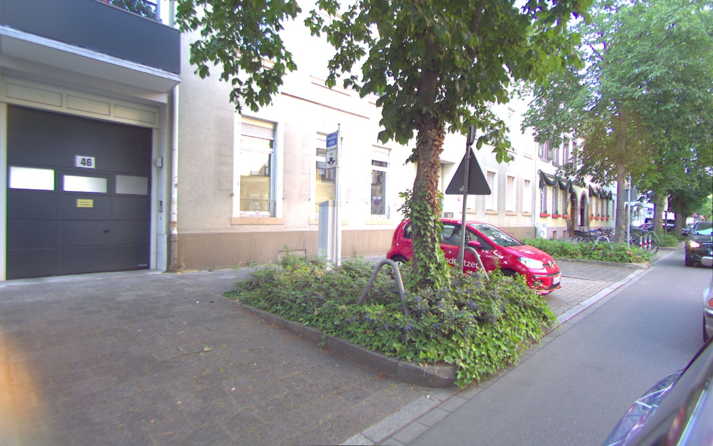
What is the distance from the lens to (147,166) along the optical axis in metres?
8.17

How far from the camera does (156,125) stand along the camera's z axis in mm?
8188

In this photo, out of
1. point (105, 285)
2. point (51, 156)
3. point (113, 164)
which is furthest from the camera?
point (113, 164)

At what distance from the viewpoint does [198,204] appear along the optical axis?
27.5ft

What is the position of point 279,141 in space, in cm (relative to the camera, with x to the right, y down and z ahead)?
(-193, -198, 986)

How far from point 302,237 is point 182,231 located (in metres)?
3.22

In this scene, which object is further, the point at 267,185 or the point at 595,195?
the point at 595,195

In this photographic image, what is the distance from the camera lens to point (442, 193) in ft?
16.3

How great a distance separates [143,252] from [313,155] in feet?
16.3

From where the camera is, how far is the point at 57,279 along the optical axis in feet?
21.7

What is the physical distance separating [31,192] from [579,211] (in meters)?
34.5

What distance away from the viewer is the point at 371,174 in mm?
14987

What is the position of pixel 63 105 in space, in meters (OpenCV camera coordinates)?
(-5.48, -2.07, 7.01)

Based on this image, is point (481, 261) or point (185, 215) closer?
point (481, 261)

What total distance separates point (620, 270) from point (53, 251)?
1447 cm

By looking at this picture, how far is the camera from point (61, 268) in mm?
7145

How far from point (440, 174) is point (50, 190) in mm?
7279

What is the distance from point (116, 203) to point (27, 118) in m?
2.03

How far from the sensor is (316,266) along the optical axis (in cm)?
691

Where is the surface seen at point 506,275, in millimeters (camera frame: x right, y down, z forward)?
(2448, 861, 5838)

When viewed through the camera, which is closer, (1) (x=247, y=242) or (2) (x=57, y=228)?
(2) (x=57, y=228)

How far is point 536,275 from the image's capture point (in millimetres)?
6454

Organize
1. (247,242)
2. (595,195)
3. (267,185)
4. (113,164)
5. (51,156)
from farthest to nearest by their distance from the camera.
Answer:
(595,195), (267,185), (247,242), (113,164), (51,156)
